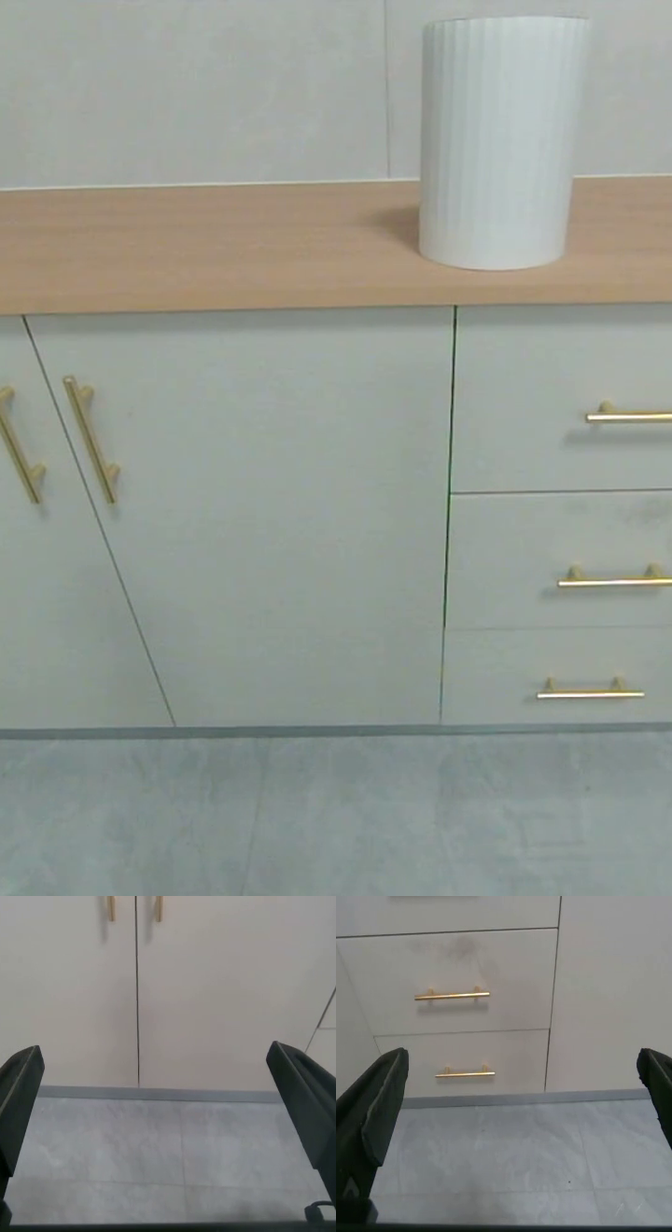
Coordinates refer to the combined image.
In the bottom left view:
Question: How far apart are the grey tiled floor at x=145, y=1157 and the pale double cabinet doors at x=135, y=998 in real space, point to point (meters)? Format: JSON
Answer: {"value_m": 0.425}

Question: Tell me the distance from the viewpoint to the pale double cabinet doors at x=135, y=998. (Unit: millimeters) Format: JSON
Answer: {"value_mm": 624}

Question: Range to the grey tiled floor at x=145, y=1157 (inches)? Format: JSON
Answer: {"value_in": 31.7}

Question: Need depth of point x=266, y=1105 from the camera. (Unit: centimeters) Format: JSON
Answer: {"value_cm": 95.4}

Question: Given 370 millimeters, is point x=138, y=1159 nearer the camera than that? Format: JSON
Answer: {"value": false}

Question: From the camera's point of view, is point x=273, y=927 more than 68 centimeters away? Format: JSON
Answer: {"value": false}

